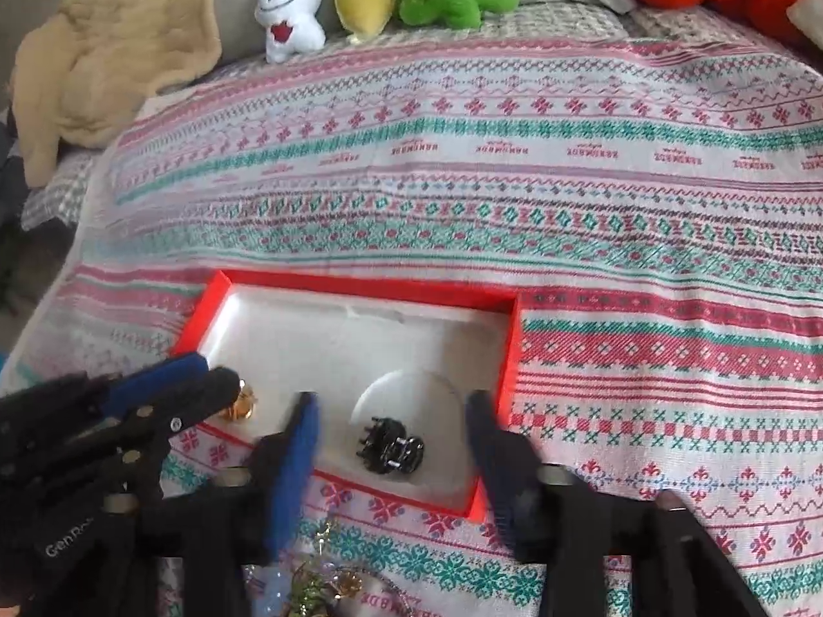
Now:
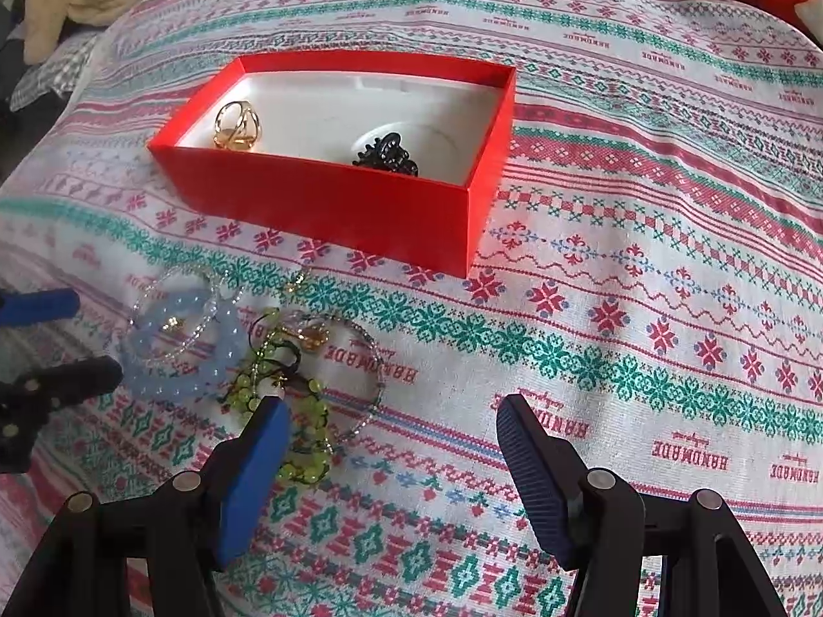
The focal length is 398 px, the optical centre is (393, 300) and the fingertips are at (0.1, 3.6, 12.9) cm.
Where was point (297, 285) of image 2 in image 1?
[327, 535]
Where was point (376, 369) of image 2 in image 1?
[406, 615]
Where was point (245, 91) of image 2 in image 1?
[235, 309]
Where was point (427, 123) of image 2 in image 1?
[430, 368]
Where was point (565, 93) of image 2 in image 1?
[577, 257]
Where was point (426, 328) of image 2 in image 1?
[447, 577]
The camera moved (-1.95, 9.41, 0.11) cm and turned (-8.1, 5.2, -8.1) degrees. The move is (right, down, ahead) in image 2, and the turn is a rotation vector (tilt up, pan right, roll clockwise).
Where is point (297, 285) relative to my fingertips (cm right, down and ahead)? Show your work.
Same point in image 1: (327, 535)
Lens distortion: too large to triangulate
Estimated depth ≈ 18.5 cm
Right of the camera = (x − centre x) × depth ÷ focal length = (297 − 393) × 18.5 ÷ 398 = -4.5 cm
Down from the camera = (y − centre y) × depth ÷ focal length = (285 − 300) × 18.5 ÷ 398 = -0.7 cm
Offset = (right, down, depth) − fingertips = (-4.5, -0.7, 18.5) − (0.1, 3.6, 12.9) = (-4.6, -4.3, 5.6) cm
Between the fingers? no
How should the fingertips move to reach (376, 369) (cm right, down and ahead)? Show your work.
Same point in image 1: (406, 615)
Lens distortion: too large to triangulate
Estimated depth ≈ 15.8 cm
Right of the camera = (x − centre x) × depth ÷ focal length = (376 − 393) × 15.8 ÷ 398 = -0.7 cm
Down from the camera = (y − centre y) × depth ÷ focal length = (369 − 300) × 15.8 ÷ 398 = 2.7 cm
Offset = (right, down, depth) − fingertips = (-0.7, 2.7, 15.8) − (0.1, 3.6, 12.9) = (-0.8, -0.9, 2.9) cm
Between the fingers? no
